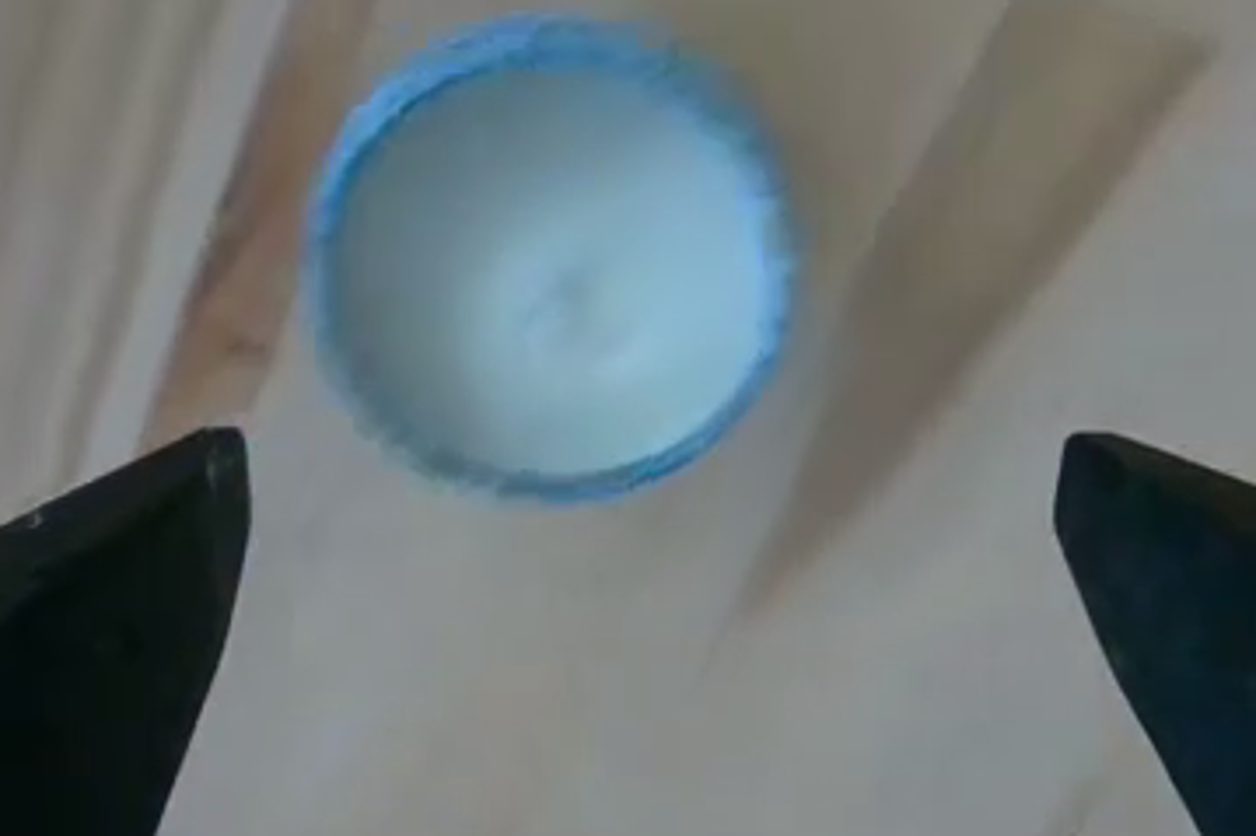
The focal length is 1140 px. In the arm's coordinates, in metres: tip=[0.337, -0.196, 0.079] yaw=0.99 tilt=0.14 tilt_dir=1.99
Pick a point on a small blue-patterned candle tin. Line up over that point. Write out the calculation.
Small blue-patterned candle tin: at (551, 250)
Spot straight below the gripper: (593, 354)
Offset right in the image: about -0.005 m
Offset up in the image: about 0.016 m
Image right, in the arm's axes = (cos(yaw), sin(yaw)) = (cos(0.99), sin(0.99)) = (0.549, 0.836)
Image up, in the arm's axes = (-sin(yaw), cos(yaw)) = (-0.836, 0.549)
Move = offset right * image right + offset up * image up = -0.005 * (0.549, 0.836) + 0.016 * (-0.836, 0.549) = (-0.016, 0.005) m
New position = tip + move = (0.337, -0.196) + (-0.016, 0.005) = (0.321, -0.191) m
Length of the move = sqrt((-0.016)^2 + 0.005^2) = 0.017 m
Lined up already (within 0.02 m)? 0.017 < 0.02, so yes
